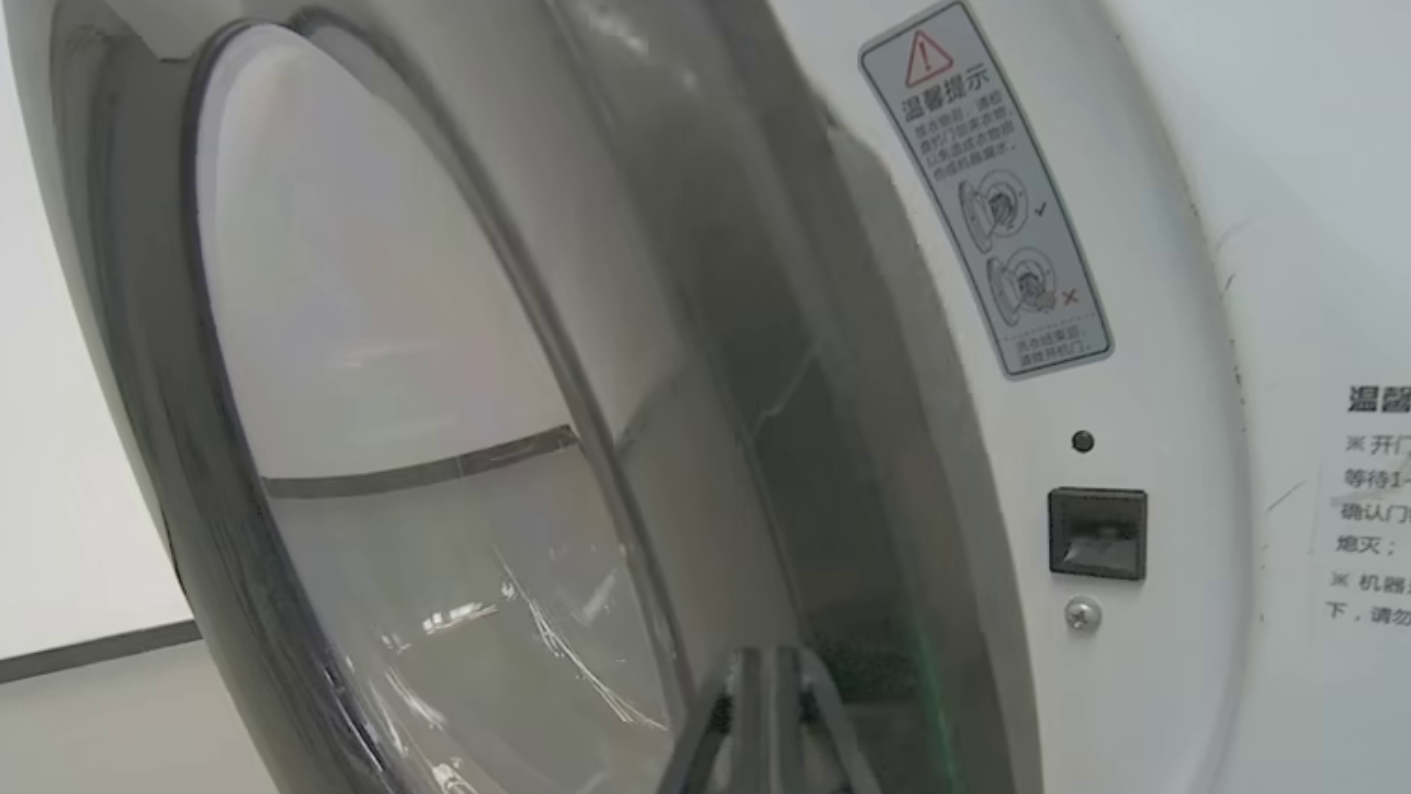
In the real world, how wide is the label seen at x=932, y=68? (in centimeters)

2.4 centimeters

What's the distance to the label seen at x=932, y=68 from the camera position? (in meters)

0.197 meters

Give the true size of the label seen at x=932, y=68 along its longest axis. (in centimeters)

8.2 centimeters

